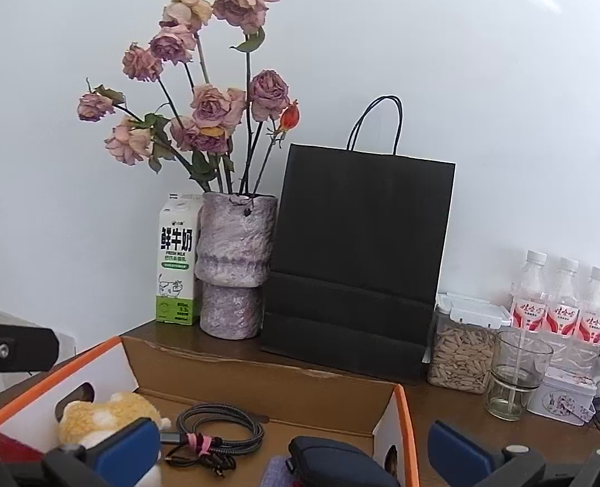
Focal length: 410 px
- How far from the camera would you say pixel 198,148 is? Reply in plain English.
- Approximately 585 mm.
- What's the camera depth reading for the dark pouch? Reply in plain English.
- Roughly 253 mm.
- Which is further off, pixel 142,84 or pixel 579,189? Reply in plain English.
- It would be pixel 142,84.
